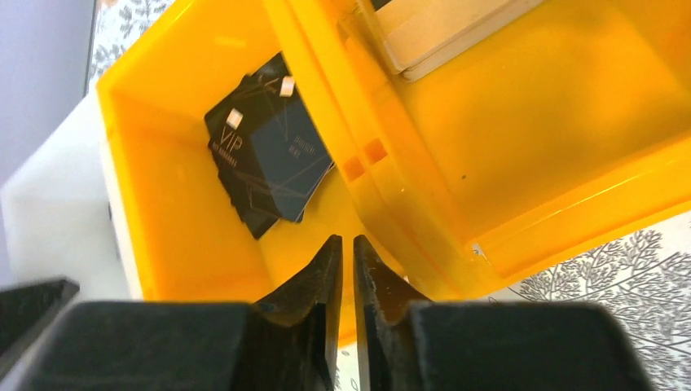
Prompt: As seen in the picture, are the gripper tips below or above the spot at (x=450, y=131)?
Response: The gripper tips appear below the spot at (x=450, y=131) in the picture.

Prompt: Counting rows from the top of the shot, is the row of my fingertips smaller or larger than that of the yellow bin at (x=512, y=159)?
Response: The row number is larger for the fingertips.

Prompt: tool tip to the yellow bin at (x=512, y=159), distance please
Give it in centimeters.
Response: The yellow bin is 8.8 cm away.

